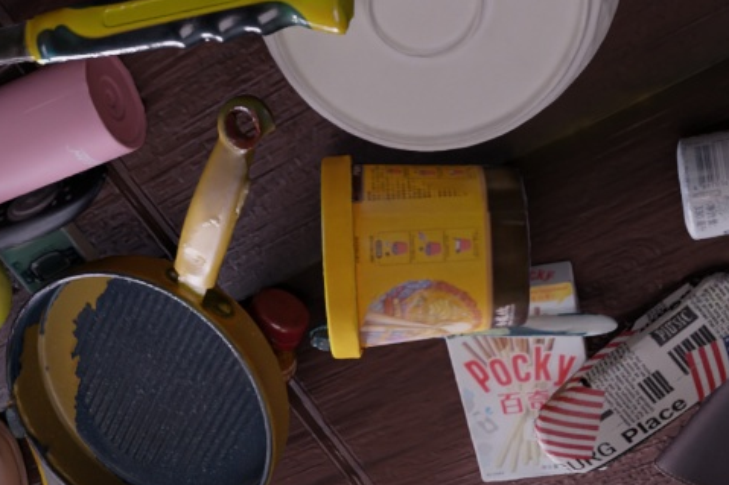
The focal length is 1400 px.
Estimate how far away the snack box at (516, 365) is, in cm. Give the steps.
Edge pixels: (533, 268), (569, 474)
Actual size ≈ 13.7 cm
Size in pixels = sqrt((569 - 533)^2 + (474 - 268)^2) = 209 px
Distance = focal length * actual size / size in pixels = 1400 * 13.7 / 209 = 91.8 cm
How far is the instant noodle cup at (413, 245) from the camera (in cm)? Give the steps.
Edge pixels: (322, 257), (529, 257)
Actual size ≈ 12.1 cm
Size in pixels = 529 - 322 = 207 px
Distance = focal length * actual size / size in pixels = 1400 * 12.1 / 207 = 81.8 cm
